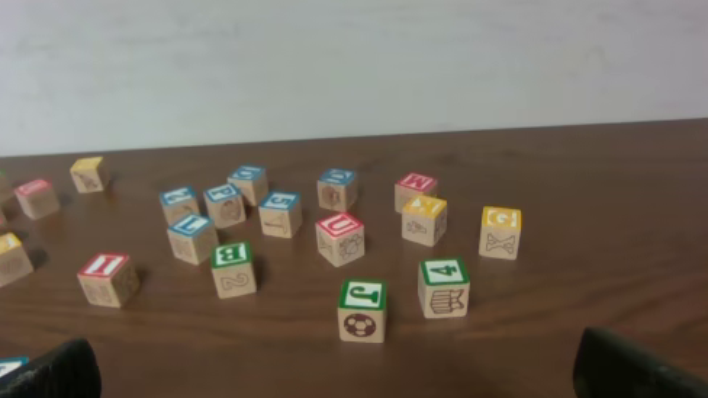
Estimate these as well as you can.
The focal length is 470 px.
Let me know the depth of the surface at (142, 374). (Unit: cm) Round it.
It's roughly 30 cm from the lens.
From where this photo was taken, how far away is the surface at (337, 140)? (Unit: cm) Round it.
Approximately 62 cm.
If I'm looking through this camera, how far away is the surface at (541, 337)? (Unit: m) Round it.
About 0.32 m from the camera.
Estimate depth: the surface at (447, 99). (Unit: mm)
Depth: 610 mm.
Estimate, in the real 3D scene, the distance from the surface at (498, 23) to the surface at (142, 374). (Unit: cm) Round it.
Roughly 52 cm.
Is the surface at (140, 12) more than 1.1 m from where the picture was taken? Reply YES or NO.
NO
